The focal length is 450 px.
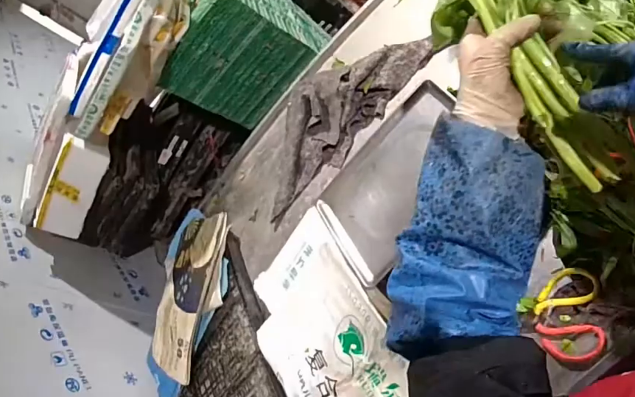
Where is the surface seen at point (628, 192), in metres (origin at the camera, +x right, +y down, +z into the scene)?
(0.404, -0.009, 0.495)

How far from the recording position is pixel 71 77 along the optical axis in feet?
4.99

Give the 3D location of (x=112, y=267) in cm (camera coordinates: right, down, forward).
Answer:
(-93.9, 29.0, 186.8)

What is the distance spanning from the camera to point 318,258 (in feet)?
3.39

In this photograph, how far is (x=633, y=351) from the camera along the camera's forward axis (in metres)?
0.47

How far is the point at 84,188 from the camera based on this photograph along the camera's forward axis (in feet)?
4.97

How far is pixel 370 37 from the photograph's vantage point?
1224mm

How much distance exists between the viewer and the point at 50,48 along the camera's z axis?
2710mm

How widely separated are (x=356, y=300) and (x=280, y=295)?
28.0 centimetres

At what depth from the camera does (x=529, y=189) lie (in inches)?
14.10

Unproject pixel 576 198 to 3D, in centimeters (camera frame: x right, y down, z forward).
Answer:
(36.5, -0.1, 56.9)

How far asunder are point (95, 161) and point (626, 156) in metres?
1.56

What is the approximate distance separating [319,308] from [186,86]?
2.994 feet

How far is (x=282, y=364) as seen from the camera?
0.97 m

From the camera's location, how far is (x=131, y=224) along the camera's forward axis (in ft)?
5.85
